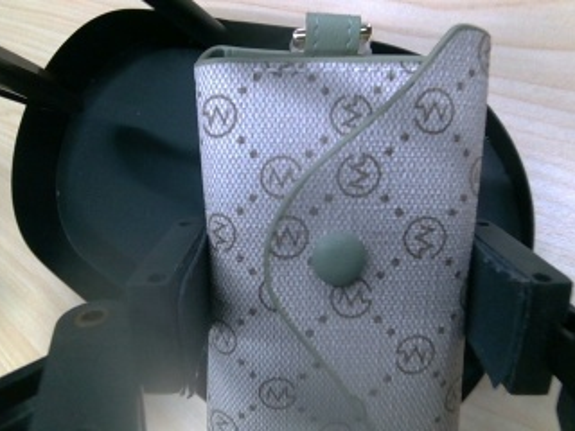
In this picture, how far from the camera is the grey patterned key pouch near (336, 250)? Report lengths in cm. A rough figure will do. Number only.
Answer: 7
Which one is less deep in the scene, the spot at (538, 219) or the spot at (398, 410)?
Answer: spot at (398, 410)
Please report the distance between the lens and the spot at (99, 207). Report lengths in cm. A rough figure will do. Number only.
Answer: 25
The spot at (176, 358) is how far from the camera? Report lengths in cm. A rough figure will do. Number only.
Answer: 7
From where this photo was taken, how far away is the spot at (387, 246)? Report lengths in cm. A rough figure will do. Number only.
Answer: 7
How far do you reckon the spot at (398, 410) is from the grey patterned key pouch near (336, 250)? Report lengths in cm. A rough figure will do. Number only.
Answer: 3
distance camera the spot at (457, 202)
Report lengths in cm. A rough figure will do. Number only.
Answer: 7
